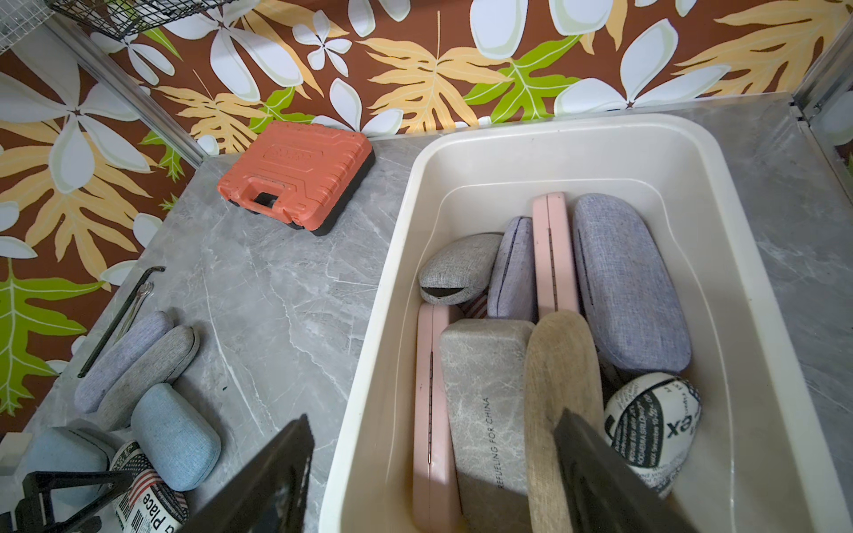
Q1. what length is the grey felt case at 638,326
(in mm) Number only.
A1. 149

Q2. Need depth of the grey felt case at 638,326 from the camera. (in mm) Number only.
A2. 201

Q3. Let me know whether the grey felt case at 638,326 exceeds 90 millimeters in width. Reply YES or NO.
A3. NO

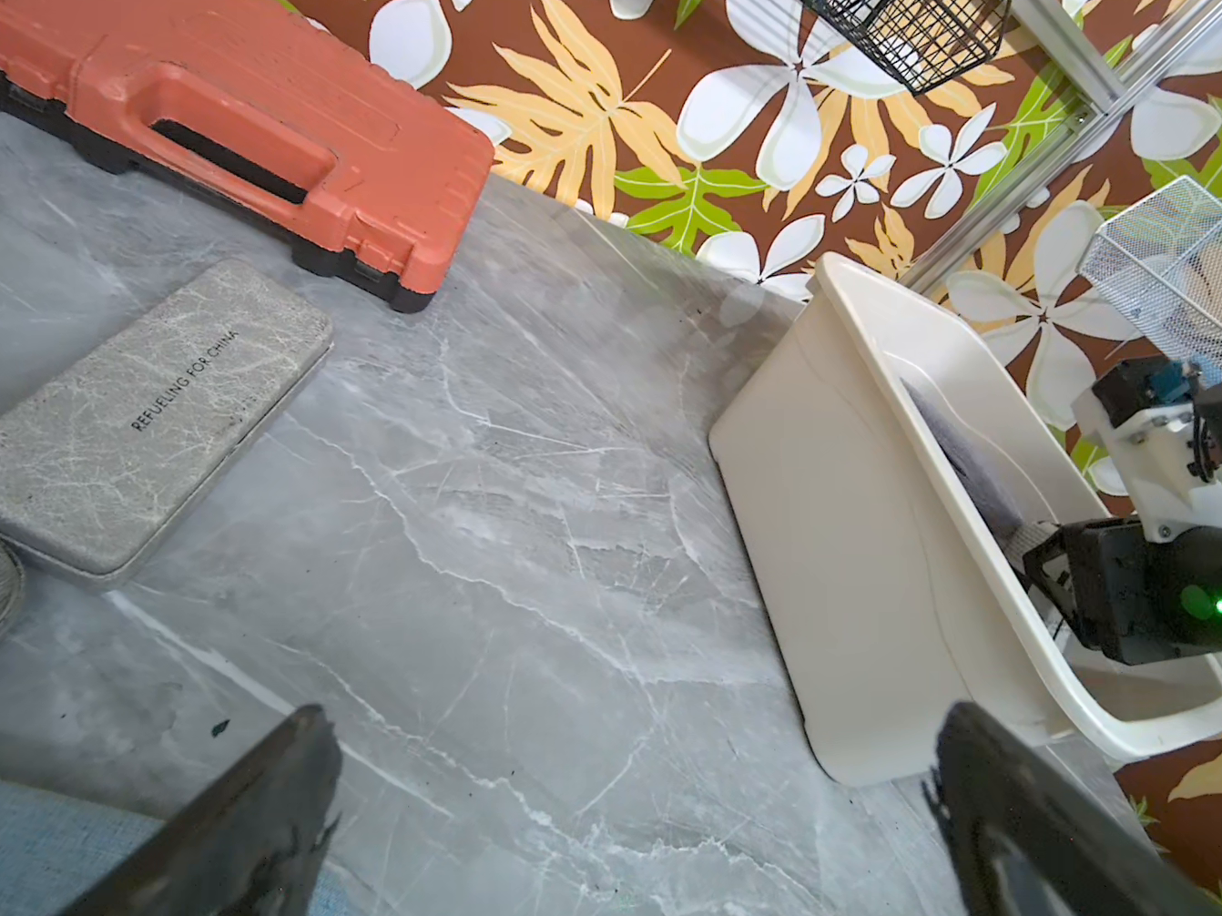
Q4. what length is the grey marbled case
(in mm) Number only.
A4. 156

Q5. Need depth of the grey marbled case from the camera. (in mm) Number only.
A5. 240

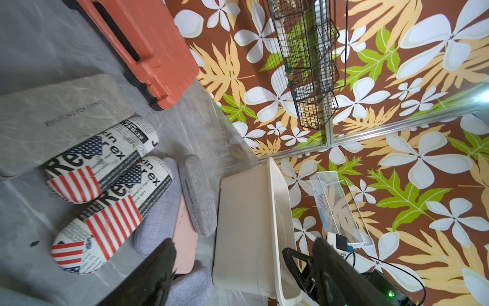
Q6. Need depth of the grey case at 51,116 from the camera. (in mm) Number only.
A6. 190

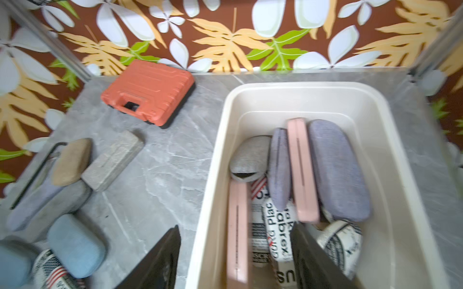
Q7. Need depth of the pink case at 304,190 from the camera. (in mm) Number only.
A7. 239

